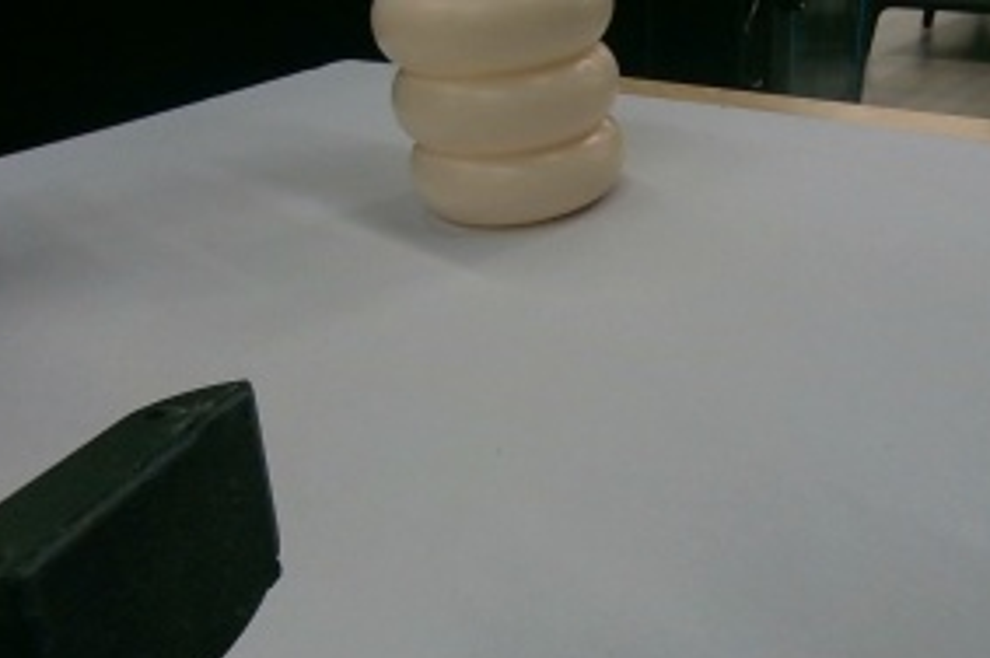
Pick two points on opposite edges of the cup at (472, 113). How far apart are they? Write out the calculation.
Actual size ~ 9.4 cm
Endpoints: (397, 113), (610, 113)
Size in pixels = 610 - 397 = 213 px
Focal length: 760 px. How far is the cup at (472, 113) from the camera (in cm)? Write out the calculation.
Depth = focal length * actual size / size in pixels = 760 * 9.4 / 213 = 33.5 cm
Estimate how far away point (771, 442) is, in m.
0.212
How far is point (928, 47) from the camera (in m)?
3.297
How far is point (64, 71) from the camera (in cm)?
66.1
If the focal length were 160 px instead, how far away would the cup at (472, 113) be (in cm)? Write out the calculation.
Depth = focal length * actual size / size in pixels = 160 * 9.4 / 213 = 7.1 cm
